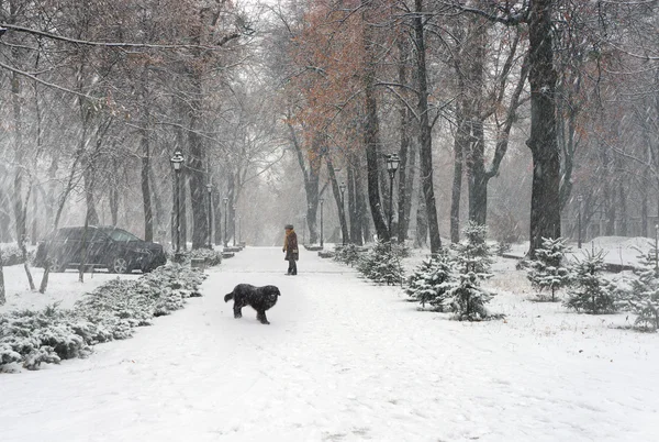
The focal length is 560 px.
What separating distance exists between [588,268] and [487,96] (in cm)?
1260

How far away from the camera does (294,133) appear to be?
3969 cm

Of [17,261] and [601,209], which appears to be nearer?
[17,261]

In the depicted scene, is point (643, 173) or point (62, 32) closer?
point (62, 32)

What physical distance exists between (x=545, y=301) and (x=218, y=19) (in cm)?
1909

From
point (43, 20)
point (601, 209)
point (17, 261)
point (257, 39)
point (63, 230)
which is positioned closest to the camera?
point (43, 20)

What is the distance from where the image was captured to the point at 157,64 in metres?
11.0

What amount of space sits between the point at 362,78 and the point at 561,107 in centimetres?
646

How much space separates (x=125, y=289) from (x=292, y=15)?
74.3ft

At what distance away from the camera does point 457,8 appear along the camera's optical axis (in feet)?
50.8

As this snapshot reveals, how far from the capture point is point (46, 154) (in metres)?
20.6

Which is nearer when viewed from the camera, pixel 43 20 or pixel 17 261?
pixel 43 20

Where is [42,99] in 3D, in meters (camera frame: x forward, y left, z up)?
(14.53, 7.39, 3.12)

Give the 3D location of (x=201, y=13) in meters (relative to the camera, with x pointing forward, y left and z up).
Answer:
(19.78, 4.48, 7.25)

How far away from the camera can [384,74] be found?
2236 cm

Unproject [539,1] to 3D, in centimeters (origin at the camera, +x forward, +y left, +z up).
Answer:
(1438, -535, 558)

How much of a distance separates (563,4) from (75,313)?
13.9 metres

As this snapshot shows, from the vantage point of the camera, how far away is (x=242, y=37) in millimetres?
26156

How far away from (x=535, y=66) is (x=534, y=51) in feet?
1.40

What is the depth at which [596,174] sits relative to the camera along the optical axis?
4066 cm

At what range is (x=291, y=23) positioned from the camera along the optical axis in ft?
101

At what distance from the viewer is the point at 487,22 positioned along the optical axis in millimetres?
17859

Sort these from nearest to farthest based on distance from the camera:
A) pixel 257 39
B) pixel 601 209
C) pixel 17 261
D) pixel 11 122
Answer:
1. pixel 11 122
2. pixel 17 261
3. pixel 257 39
4. pixel 601 209
